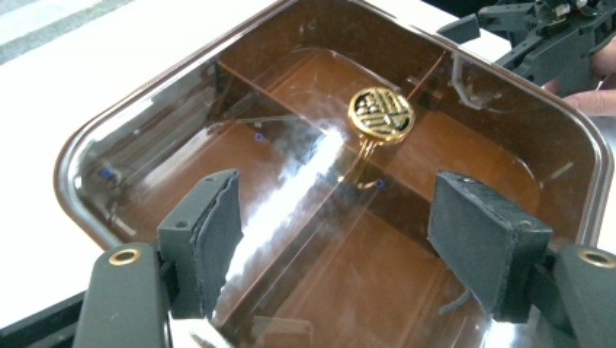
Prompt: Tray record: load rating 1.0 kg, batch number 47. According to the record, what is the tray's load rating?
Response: The tray's load rating is 1.0 kg.

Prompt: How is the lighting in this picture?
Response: Bright, with strong glare and reflections

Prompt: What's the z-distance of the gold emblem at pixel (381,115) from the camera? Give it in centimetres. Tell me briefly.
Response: Its depth is about 15.6 centimeters.

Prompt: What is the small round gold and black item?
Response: It is a decorative metal piece that looks like a button or the head of a pin.

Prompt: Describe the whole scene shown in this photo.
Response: A gripper with two dark jaws is held over a shiny brown tray divided into compartments, which sits on a white surface. A round gold and black ornament with a metal shank rests on the dividers. At the upper right, a hand is near some black mechanical equipment.

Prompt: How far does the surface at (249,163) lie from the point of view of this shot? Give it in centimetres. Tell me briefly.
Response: Its depth is about 23.6 centimeters.

